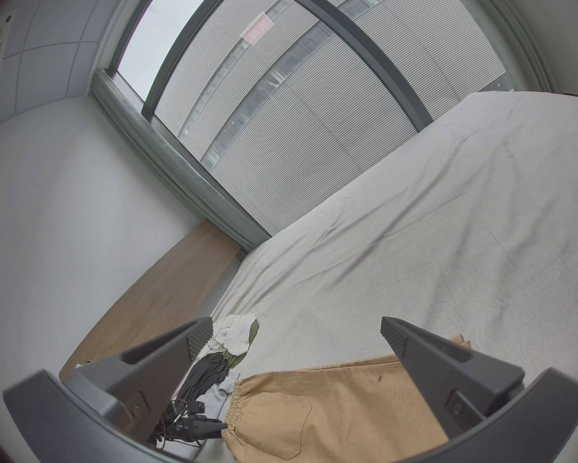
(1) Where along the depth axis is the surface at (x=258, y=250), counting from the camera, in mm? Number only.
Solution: 1356
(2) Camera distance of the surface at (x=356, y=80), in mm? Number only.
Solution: 844
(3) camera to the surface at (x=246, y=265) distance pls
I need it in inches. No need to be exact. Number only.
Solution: 51
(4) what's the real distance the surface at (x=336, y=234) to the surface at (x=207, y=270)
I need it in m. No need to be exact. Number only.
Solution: 0.99
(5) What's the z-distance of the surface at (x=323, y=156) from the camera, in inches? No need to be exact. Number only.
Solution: 45
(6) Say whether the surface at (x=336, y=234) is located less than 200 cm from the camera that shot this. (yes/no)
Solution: yes
